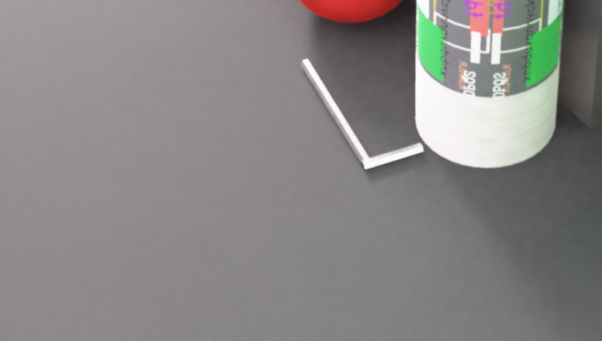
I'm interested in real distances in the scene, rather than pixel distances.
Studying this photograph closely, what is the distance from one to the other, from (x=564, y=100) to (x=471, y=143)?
0.056m

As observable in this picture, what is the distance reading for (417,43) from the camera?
0.894 meters

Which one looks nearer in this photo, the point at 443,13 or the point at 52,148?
the point at 443,13

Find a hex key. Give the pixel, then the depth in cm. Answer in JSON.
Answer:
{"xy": [349, 132], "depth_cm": 91.8}

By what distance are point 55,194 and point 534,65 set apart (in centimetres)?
20.7

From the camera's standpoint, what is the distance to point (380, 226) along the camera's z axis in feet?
2.895

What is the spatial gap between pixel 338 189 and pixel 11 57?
0.170 metres

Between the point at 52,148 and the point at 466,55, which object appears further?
the point at 52,148

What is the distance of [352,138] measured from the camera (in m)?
0.915

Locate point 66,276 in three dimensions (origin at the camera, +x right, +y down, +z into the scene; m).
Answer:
(-0.095, 0.043, 0.868)

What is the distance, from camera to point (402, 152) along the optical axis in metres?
0.908

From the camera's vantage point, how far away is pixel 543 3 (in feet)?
2.792

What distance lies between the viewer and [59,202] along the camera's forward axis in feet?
2.946

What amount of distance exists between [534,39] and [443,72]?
0.041 m

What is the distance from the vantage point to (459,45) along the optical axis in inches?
33.94

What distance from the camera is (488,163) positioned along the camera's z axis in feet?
2.964

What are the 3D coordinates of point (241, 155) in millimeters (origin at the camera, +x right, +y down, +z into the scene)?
(-26, -6, 915)
